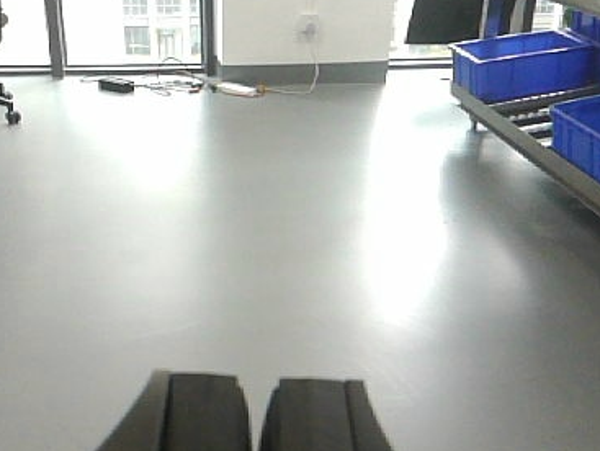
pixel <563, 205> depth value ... 2.7 m
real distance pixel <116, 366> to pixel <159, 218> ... 0.8 m
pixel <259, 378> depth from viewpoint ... 1.8 m
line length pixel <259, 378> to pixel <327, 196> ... 1.0 m
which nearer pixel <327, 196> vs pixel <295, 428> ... pixel <295, 428>
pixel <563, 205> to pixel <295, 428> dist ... 2.7 m
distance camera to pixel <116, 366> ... 1.8 m
